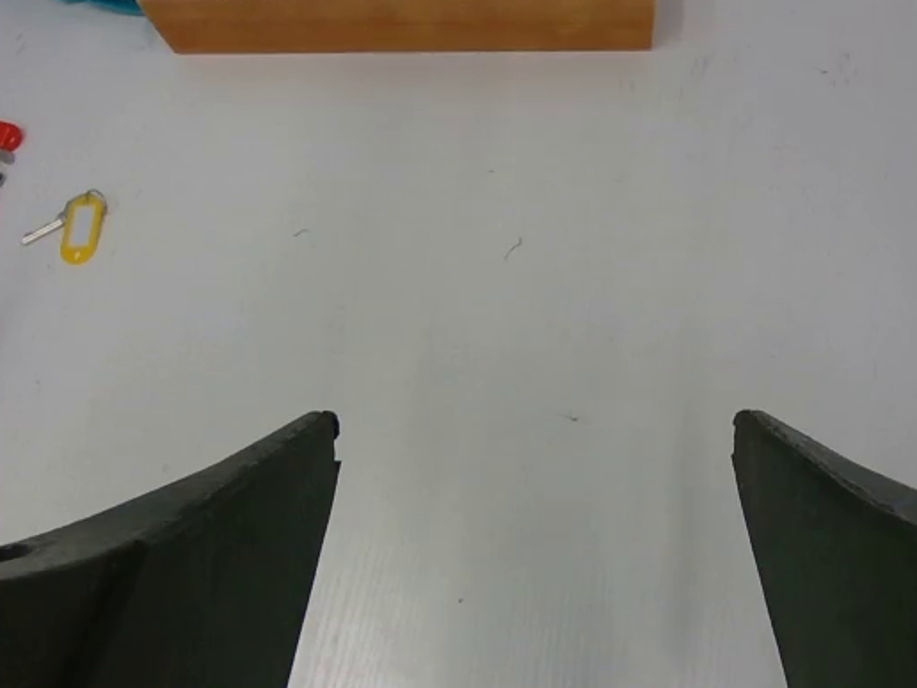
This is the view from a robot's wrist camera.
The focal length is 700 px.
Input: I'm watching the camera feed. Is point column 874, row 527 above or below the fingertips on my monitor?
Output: Point column 874, row 527 appears below the fingertips in the image.
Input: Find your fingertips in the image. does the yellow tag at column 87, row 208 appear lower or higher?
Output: In the image, the yellow tag at column 87, row 208 appears higher than the fingertips.
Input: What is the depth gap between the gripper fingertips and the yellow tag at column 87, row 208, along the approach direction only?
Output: I'd say 27.5 centimetres.
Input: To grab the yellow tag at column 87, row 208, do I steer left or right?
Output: Hmm, left.
